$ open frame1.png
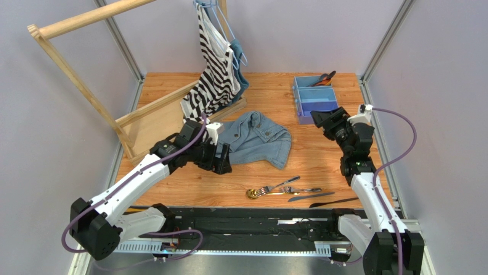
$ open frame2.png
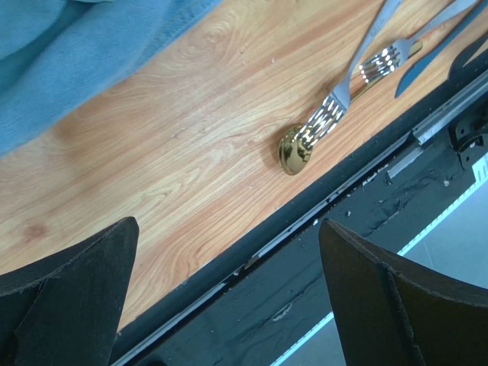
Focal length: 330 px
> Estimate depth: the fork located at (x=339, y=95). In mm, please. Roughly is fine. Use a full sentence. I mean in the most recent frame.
The camera sees the fork located at (x=339, y=95) at a depth of 305 mm.
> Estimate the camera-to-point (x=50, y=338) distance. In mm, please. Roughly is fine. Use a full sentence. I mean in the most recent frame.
Point (x=50, y=338) sits 75 mm from the camera.
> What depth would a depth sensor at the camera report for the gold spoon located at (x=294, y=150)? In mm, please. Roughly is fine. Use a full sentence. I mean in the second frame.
Seen from the camera, the gold spoon located at (x=294, y=150) lies at a depth of 293 mm.
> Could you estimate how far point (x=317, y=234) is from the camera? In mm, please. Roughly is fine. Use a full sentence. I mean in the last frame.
Point (x=317, y=234) has a depth from the camera of 357 mm.
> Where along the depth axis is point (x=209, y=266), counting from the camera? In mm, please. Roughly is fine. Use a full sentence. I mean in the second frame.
Measured from the camera, point (x=209, y=266) is 321 mm away.
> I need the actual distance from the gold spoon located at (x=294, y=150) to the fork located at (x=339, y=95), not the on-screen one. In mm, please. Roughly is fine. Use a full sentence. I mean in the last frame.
The fork located at (x=339, y=95) lies at a distance from the gold spoon located at (x=294, y=150) of about 68 mm.
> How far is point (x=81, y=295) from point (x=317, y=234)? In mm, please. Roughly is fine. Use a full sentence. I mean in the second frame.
The estimated distance from point (x=317, y=234) to point (x=81, y=295) is 295 mm.
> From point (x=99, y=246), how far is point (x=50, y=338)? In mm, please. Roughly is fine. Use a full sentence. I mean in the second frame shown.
distance from point (x=99, y=246) to point (x=50, y=338) is roughly 32 mm
